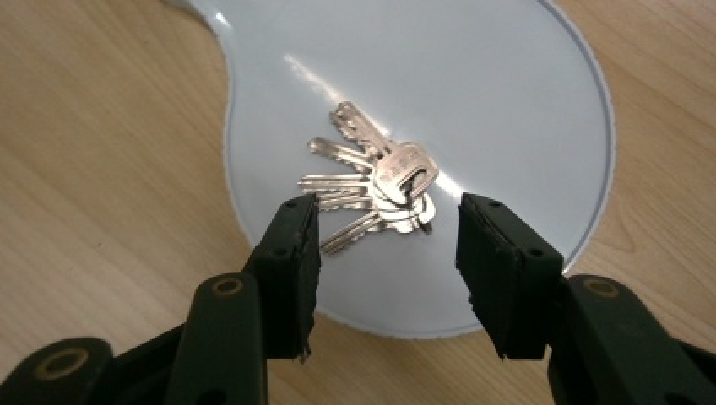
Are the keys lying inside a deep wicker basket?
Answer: No, on a smooth, pale surface.
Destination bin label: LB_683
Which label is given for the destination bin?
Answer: The label given for the destination bin is LB_683.
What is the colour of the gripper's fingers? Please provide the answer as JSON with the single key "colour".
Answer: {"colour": "black"}
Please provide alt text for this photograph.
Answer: A bunch of metal keys rests on a pale, rounded object on a wooden surface, between the two jaws of a gripper.
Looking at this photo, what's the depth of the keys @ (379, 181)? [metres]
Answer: The keys @ (379, 181) sits about 0.163 m away.
